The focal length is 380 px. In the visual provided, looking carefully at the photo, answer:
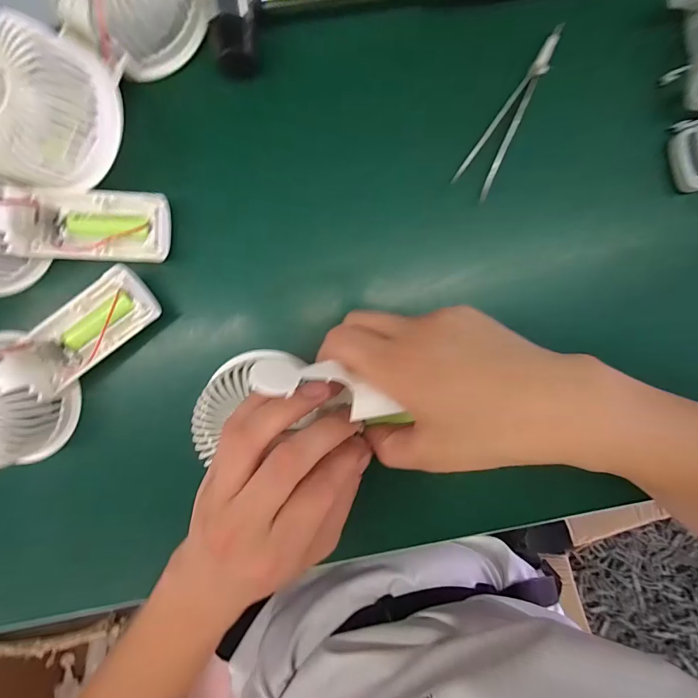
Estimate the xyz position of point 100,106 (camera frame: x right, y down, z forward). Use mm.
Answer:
(-144, -140, 217)

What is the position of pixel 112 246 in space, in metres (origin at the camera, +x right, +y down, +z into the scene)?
(-0.149, -0.065, 0.236)

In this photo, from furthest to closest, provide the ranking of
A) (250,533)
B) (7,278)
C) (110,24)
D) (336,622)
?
(336,622) → (7,278) → (110,24) → (250,533)

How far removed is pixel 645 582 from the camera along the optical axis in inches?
37.52

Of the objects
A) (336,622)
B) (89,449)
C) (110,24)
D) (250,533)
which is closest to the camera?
(250,533)

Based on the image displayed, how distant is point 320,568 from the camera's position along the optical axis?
14.68 inches

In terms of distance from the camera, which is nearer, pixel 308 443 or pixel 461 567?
pixel 308 443

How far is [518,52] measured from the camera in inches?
9.95

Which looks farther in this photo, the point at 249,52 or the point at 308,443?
the point at 249,52

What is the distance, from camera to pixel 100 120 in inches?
8.60

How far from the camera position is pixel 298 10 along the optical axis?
22.9 cm

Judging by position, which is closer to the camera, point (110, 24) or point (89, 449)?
point (110, 24)

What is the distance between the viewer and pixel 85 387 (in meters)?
0.26

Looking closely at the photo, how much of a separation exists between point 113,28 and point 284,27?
97 millimetres

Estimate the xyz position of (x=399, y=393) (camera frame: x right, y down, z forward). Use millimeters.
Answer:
(25, 22, 186)

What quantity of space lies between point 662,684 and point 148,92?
43.7 centimetres

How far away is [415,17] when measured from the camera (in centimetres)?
24.4

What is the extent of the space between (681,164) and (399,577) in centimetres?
36.8

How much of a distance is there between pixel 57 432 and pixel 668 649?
4.581ft

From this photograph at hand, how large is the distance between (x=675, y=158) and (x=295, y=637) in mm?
456

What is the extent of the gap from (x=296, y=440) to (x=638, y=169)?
0.30 meters

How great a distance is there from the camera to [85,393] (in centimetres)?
26.5

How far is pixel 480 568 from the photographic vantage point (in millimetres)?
342
